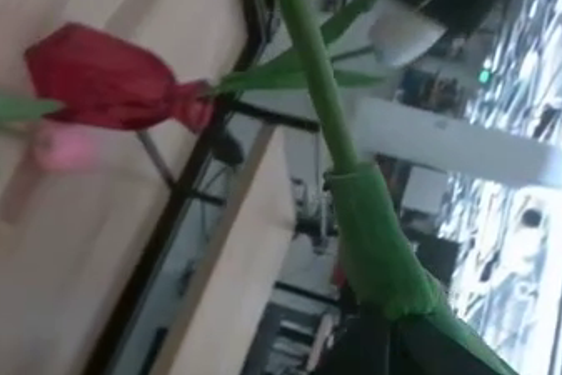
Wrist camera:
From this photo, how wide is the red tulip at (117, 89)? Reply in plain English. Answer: My estimate is 59 millimetres.
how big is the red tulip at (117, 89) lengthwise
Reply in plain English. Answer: around 114 millimetres
